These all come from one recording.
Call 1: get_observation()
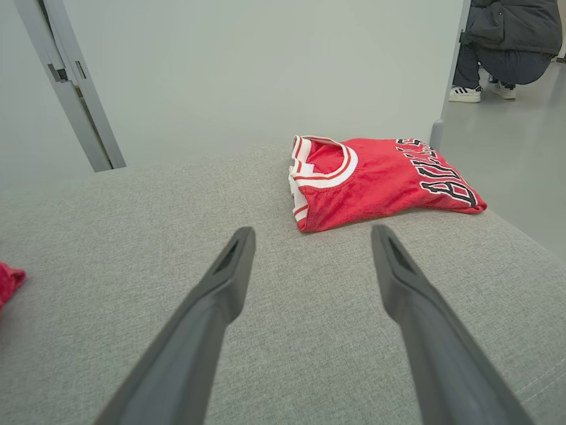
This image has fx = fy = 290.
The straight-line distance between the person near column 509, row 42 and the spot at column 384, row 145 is 81.8 in.
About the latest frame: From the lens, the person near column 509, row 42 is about 66.7 in away.
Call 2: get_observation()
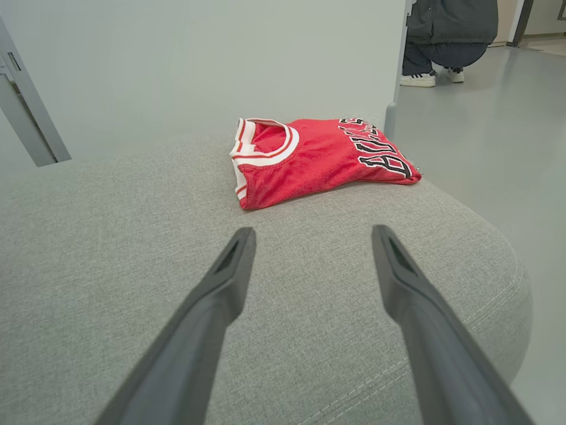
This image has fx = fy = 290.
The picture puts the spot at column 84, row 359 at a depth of 7.7 in.
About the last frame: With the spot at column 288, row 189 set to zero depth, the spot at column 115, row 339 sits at -4.2 in.
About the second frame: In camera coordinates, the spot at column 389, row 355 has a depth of 7.8 in.
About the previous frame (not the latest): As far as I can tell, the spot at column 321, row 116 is 33.4 in from the camera.
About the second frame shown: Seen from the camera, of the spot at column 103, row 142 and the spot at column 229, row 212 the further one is the spot at column 103, row 142.
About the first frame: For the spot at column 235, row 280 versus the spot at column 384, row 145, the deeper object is the spot at column 384, row 145.
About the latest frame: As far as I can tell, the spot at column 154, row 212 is 12.1 in from the camera.
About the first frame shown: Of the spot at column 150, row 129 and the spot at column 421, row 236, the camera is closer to the spot at column 421, row 236.
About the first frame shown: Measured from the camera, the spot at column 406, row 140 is 16.2 in away.
